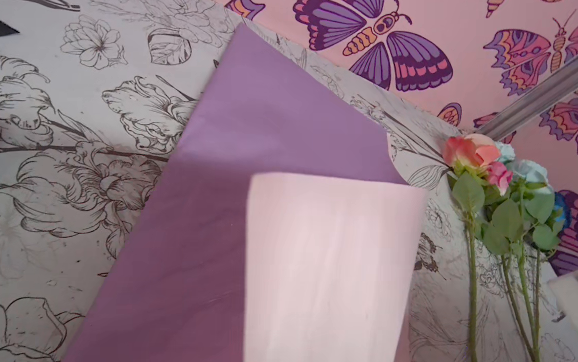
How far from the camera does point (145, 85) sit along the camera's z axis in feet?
1.018

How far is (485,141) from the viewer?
23.81 inches

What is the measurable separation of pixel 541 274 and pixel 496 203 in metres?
0.135

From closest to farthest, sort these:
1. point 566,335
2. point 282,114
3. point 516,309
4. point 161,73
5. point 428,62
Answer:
1. point 161,73
2. point 282,114
3. point 516,309
4. point 566,335
5. point 428,62

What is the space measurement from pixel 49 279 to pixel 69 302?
0.057 feet

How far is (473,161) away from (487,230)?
107mm

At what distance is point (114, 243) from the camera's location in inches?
8.54

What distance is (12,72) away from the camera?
9.36 inches

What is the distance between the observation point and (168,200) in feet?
0.850

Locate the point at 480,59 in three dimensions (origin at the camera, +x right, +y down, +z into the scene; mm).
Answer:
(337, -201, 688)

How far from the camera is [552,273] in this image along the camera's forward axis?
2.067 ft

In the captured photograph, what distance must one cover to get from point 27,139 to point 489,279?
1.788 ft

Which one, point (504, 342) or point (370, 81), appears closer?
point (504, 342)

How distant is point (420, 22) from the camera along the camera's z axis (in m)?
0.606

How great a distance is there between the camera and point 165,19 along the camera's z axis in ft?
1.254

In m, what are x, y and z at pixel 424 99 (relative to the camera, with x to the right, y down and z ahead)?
(0.261, -0.148, 0.737)

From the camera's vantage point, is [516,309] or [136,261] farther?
[516,309]

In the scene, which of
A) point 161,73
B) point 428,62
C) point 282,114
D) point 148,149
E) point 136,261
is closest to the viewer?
point 136,261

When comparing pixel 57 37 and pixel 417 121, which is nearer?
pixel 57 37

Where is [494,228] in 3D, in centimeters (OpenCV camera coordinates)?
(29.8, 6.8, 55.1)

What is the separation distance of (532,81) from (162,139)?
757 mm

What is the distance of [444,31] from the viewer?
0.627 metres

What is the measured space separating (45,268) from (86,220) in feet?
0.125
